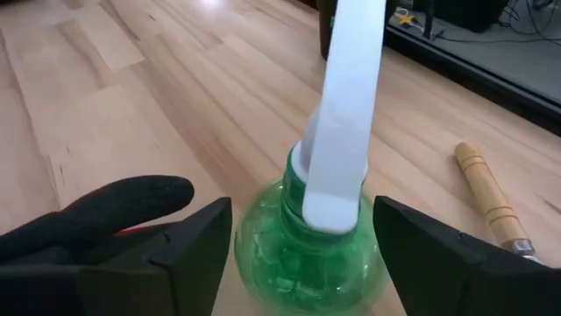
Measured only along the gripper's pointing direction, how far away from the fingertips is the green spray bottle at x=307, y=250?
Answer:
10 millimetres
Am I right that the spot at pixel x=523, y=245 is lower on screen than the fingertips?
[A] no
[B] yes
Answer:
B
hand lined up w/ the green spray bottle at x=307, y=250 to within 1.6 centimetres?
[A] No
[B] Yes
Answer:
A
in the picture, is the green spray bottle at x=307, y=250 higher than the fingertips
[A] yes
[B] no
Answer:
B
